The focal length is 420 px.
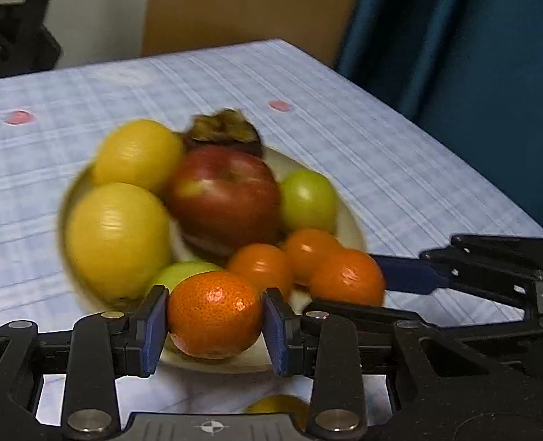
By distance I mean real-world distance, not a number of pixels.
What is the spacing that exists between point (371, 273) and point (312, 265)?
0.170 feet

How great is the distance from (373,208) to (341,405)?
300mm

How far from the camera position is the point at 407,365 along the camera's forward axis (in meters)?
0.08

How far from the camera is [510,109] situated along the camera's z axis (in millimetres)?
468

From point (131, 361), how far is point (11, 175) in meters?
0.24

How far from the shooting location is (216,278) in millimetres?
149

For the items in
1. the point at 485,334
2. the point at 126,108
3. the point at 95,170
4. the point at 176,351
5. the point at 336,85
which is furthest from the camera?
the point at 336,85

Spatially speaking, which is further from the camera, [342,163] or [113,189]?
[342,163]

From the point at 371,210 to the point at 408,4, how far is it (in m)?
0.42

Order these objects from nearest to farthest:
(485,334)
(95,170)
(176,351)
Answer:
(485,334), (176,351), (95,170)

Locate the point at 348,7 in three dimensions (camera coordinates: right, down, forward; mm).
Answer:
(132, -339, 608)

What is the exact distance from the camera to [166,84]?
1.382 feet

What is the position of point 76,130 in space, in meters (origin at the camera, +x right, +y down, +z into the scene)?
(-0.164, -0.076, 0.323)

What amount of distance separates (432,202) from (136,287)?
0.979 feet

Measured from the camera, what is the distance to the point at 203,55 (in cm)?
50.5

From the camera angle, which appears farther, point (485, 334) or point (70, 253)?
point (70, 253)

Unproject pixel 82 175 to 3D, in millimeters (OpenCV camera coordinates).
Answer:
(-120, -28, 248)

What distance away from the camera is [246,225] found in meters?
0.23

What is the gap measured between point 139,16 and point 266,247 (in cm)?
117.2

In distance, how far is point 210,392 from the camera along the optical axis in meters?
0.20

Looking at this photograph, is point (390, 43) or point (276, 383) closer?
point (276, 383)

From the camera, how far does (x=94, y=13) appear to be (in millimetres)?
1069

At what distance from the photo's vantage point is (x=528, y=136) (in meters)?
0.46
